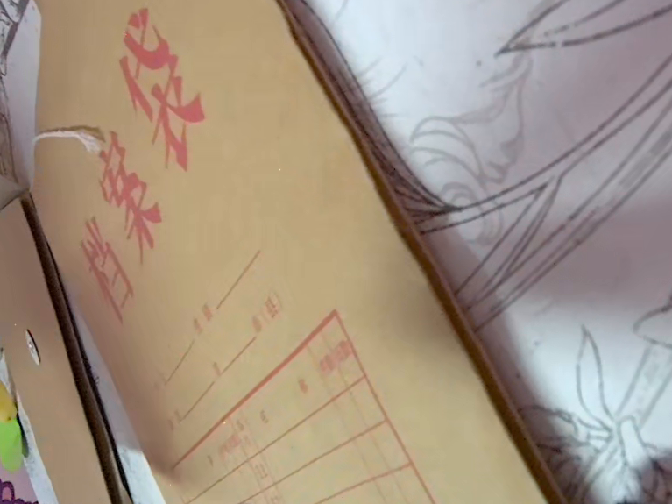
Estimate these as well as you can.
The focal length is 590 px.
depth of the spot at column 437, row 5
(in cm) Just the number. 9.7
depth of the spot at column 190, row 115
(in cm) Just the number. 17.2
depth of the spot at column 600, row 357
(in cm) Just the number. 9.2
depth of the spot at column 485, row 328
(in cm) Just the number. 11.0
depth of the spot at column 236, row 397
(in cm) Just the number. 20.5
